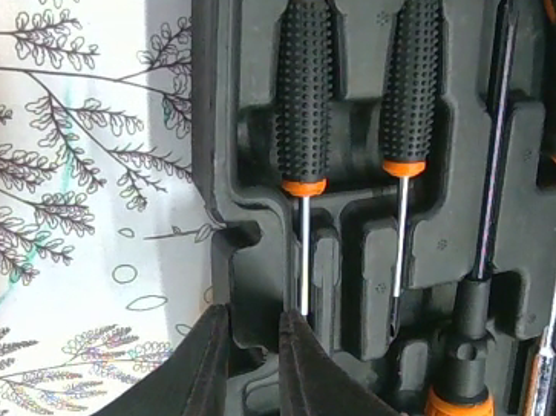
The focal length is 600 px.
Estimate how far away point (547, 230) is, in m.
0.185
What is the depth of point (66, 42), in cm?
13.9
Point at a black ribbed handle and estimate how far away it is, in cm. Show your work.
Location: (412, 65)
Edges: (387, 76), (437, 83)
Span in pixels = sqrt((437 - 387)^2 + (83 - 76)^2) = 50 px
Actual span: about 1.3 cm
Distance from the camera = focal length * actual span / span in pixels = 600 * 1.3 / 50 = 15.6 cm
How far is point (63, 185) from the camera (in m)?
0.150
